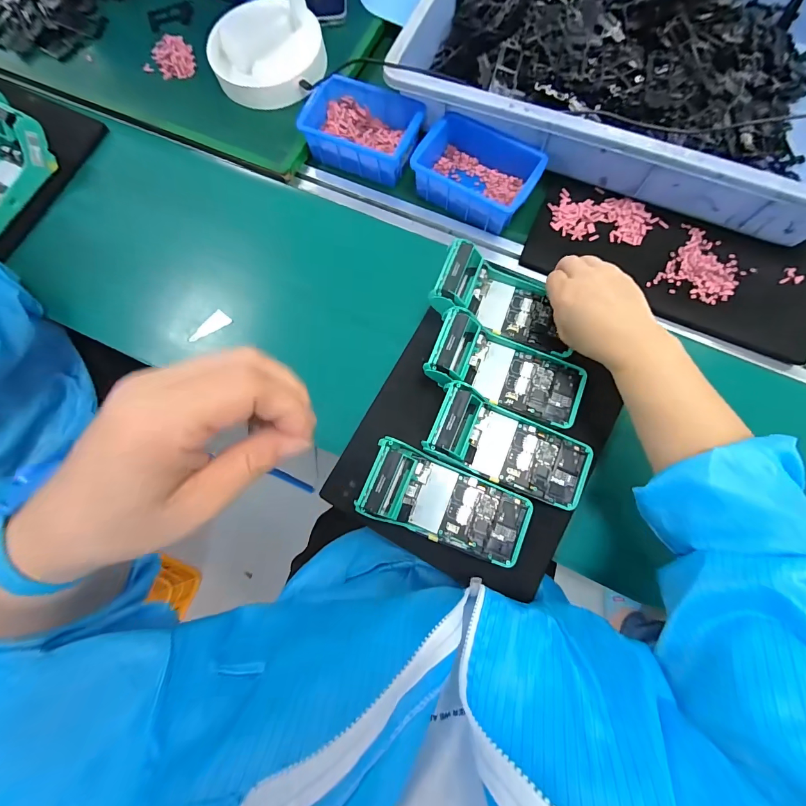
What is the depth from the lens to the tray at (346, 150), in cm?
48.9
